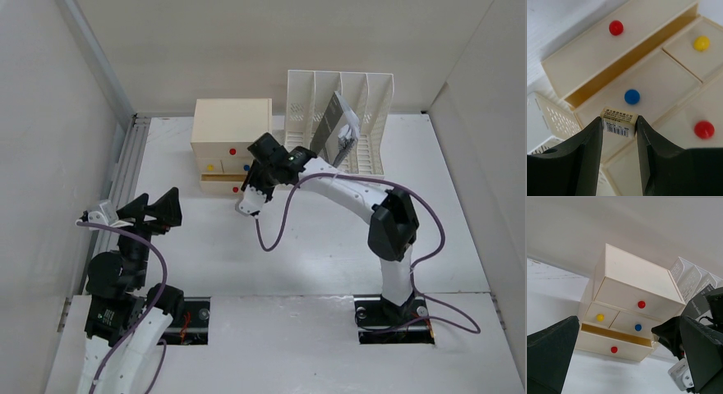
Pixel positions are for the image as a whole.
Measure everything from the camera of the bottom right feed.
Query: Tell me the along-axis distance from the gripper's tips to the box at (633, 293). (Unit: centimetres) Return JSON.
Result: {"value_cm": 19.1}
